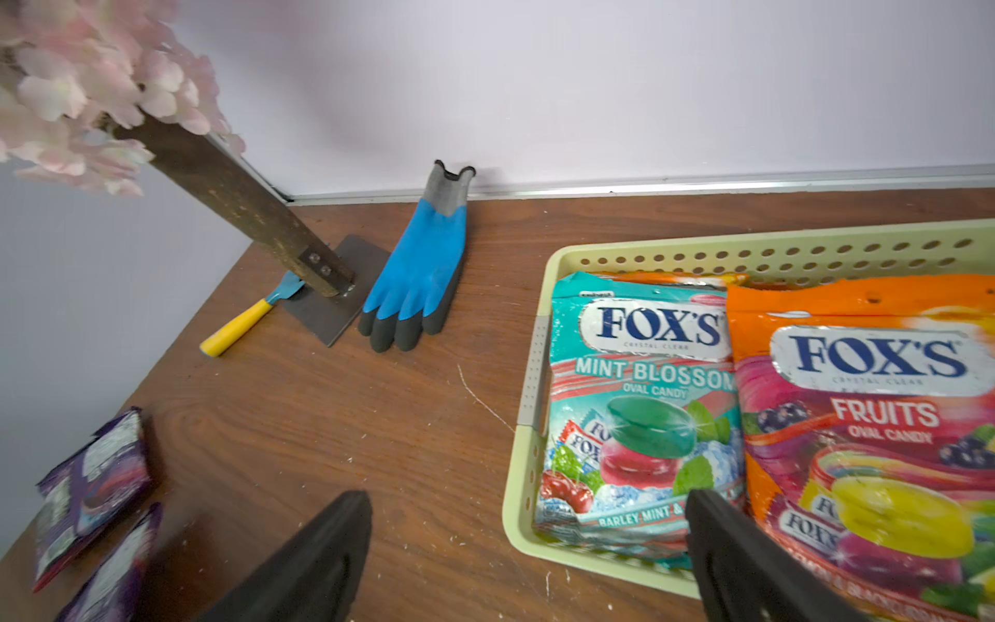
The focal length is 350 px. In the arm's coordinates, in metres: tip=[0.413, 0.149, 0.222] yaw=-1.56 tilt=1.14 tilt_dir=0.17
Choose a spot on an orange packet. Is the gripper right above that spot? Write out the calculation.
Orange packet: pixel (872, 409)
Going straight down, the gripper lands at: (586, 557)
Error right in the image: about 0.157 m
Error up in the image: about 0.058 m
Image right, in the arm's axes = (cos(yaw), sin(yaw)) = (cos(-1.56), sin(-1.56)) = (0.011, -1.000)
Image up, in the arm's axes = (-sin(yaw), cos(yaw)) = (1.000, 0.011)
Move = error right * image right + error up * image up = 0.157 * (0.011, -1.000) + 0.058 * (1.000, 0.011) = (0.060, -0.156) m
Goal = tip + move = (0.413, 0.149) + (0.060, -0.156) = (0.473, -0.007) m
Distance to move = sqrt(0.060^2 + (-0.156)^2) = 0.167 m
Lined up (within 0.02 m)? 0.167 >= 0.02, so no
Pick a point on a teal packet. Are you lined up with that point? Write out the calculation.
Teal packet: pixel (640, 409)
Going straight down, the gripper lands at: (586, 557)
Error right in the image: about 0.043 m
Error up in the image: about 0.071 m
Image right, in the arm's axes = (cos(yaw), sin(yaw)) = (cos(-1.56), sin(-1.56)) = (0.011, -1.000)
Image up, in the arm's axes = (-sin(yaw), cos(yaw)) = (1.000, 0.011)
Move = error right * image right + error up * image up = 0.043 * (0.011, -1.000) + 0.071 * (1.000, 0.011) = (0.071, -0.042) m
Goal = tip + move = (0.413, 0.149) + (0.071, -0.042) = (0.484, 0.107) m
Distance to move = sqrt(0.071^2 + (-0.042)^2) = 0.082 m
Lined up (within 0.02 m)? 0.082 >= 0.02, so no
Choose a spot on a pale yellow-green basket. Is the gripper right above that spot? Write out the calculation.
Pale yellow-green basket: pixel (519, 474)
Going straight down, the gripper lands at: (586, 557)
Error right in the image: about -0.038 m
Error up in the image: about 0.041 m
Image right, in the arm's axes = (cos(yaw), sin(yaw)) = (cos(-1.56), sin(-1.56)) = (0.011, -1.000)
Image up, in the arm's axes = (-sin(yaw), cos(yaw)) = (1.000, 0.011)
Move = error right * image right + error up * image up = -0.038 * (0.011, -1.000) + 0.041 * (1.000, 0.011) = (0.041, 0.038) m
Goal = tip + move = (0.413, 0.149) + (0.041, 0.038) = (0.454, 0.187) m
Distance to move = sqrt(0.041^2 + 0.038^2) = 0.056 m
Lined up (within 0.02 m)? 0.056 >= 0.02, so no
